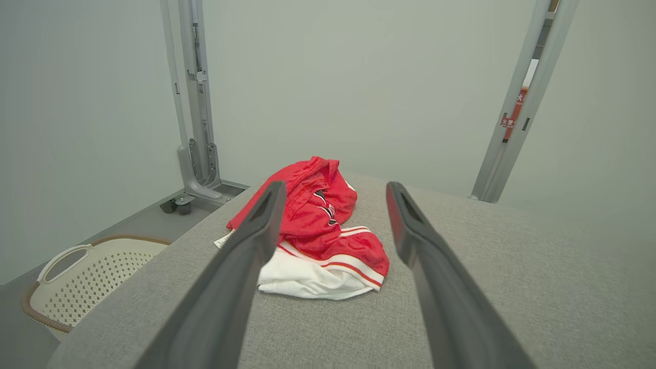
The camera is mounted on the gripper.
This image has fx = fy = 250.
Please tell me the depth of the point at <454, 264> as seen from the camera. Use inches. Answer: roughly 2.7 inches
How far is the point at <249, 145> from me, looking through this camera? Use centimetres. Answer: roughly 96.8 centimetres
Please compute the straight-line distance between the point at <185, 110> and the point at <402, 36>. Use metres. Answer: roughly 0.767 metres
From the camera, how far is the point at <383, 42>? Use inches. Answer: roughly 27.4 inches
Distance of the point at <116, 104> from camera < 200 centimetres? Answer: yep
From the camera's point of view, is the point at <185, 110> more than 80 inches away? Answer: nope
